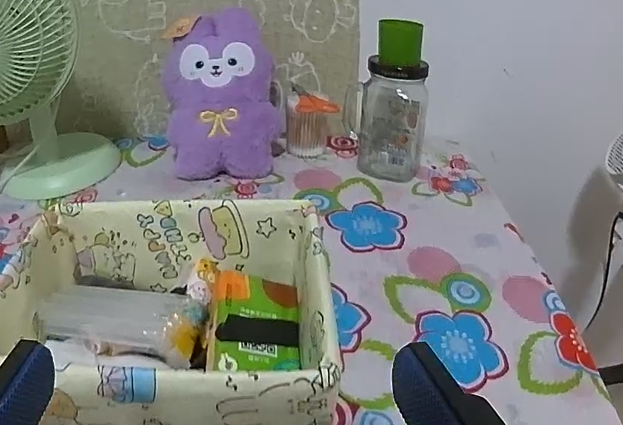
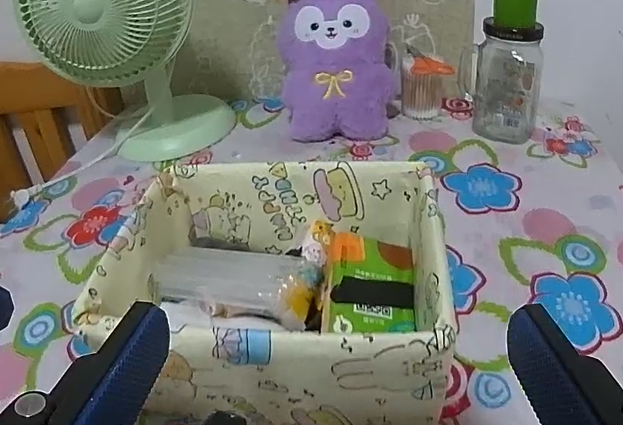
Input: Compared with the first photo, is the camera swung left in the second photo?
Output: yes
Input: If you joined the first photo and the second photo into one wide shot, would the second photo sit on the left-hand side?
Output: yes
